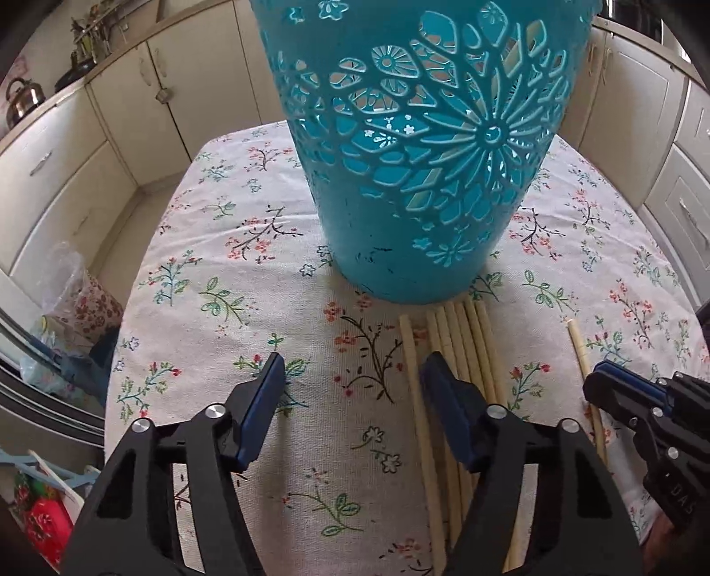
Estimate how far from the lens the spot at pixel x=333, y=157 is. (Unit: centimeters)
8.1
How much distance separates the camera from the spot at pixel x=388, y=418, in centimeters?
11.1
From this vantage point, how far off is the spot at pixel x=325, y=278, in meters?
0.156
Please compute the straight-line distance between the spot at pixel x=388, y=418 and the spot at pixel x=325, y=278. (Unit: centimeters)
8.4
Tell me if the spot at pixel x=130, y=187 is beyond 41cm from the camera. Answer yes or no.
yes
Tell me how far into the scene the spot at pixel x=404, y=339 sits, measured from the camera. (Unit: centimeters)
13.3
